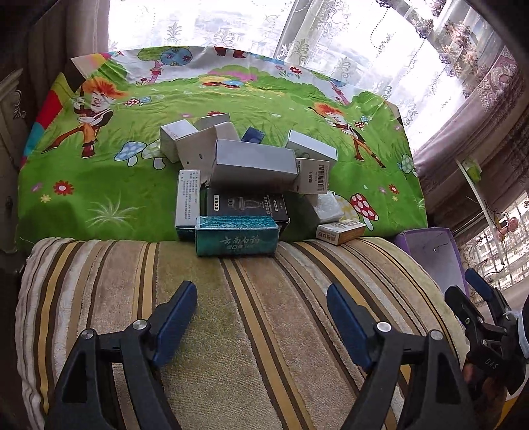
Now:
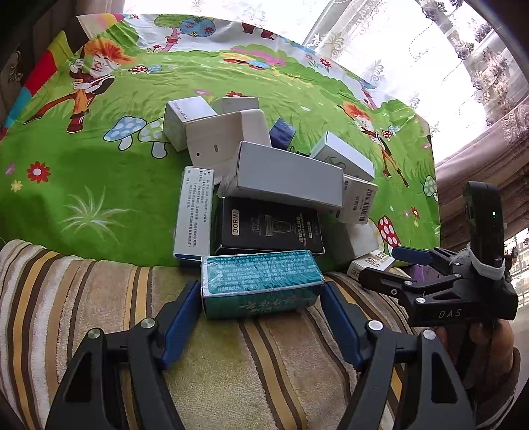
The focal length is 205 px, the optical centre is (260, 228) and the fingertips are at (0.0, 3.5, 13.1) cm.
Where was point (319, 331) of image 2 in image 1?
[285, 270]
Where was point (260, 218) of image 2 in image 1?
[234, 199]
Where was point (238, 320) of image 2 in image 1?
[220, 258]
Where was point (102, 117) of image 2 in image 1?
[110, 144]
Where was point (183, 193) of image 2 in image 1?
[179, 188]
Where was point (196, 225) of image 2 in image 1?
[189, 206]
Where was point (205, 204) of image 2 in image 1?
[195, 192]
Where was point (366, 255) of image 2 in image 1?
[334, 221]
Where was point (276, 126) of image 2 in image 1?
[247, 133]
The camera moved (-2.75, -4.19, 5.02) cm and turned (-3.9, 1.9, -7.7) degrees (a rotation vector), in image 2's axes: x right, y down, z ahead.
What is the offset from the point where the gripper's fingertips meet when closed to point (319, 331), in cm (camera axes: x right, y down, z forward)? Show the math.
In image 1: (285, 270)
Lens distortion: too large to triangulate
Estimated depth: about 11.6 cm
Right of the camera: about 3.8 cm
Down from the camera: about 6.6 cm
From the fingertips = (right, down, depth) - fingertips = (3.8, 6.6, 11.6) - (0.0, 3.5, 13.1) = (3.8, 3.1, -1.5) cm
Would the fingertips close on that exact spot? no
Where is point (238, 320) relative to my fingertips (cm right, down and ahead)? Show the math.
In image 1: (220, 258)
Lens distortion: small
Corrected for the turn = (220, 258) rotated by (3.9, -1.9, 7.7) degrees = (210, 238)
Shift in y = 238 - 320 = -82 px
Pixels from centre = 238 - 228 = 10 px
Depth = (focal length * move down - pixels from centre * move ahead) / shift = (205 * (-4.19) - 10 * 5.02) / (-82) = (-858.95 - 50.2) / (-82) = -909.15 / (-82) = 11.1 cm
Right of the camera: about -1.3 cm
Down from the camera: about 5.4 cm
From the fingertips = (right, down, depth) - fingertips = (-1.3, 5.4, 11.1) - (0.0, 3.5, 13.1) = (-1.3, 1.9, -2.0) cm
Would the fingertips close on that exact spot? maybe
